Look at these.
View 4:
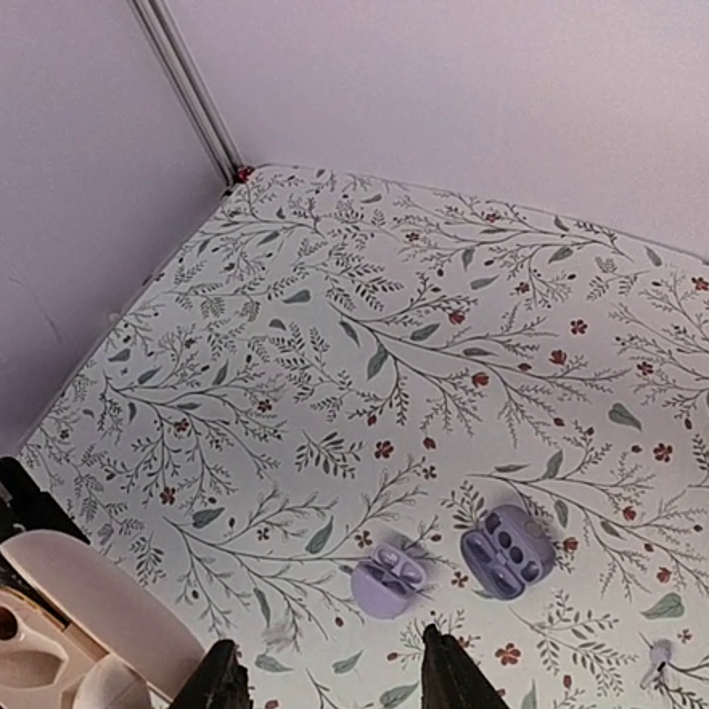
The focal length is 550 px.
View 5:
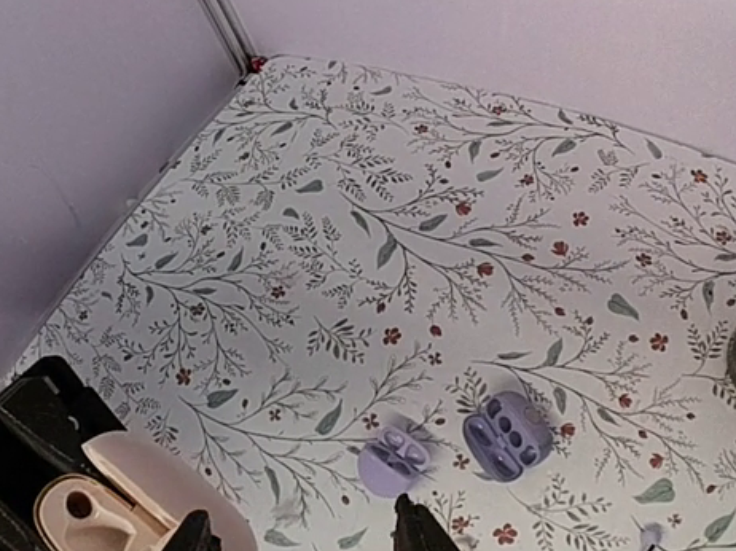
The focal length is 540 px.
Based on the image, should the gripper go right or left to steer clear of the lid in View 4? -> Right.
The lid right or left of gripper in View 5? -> Left.
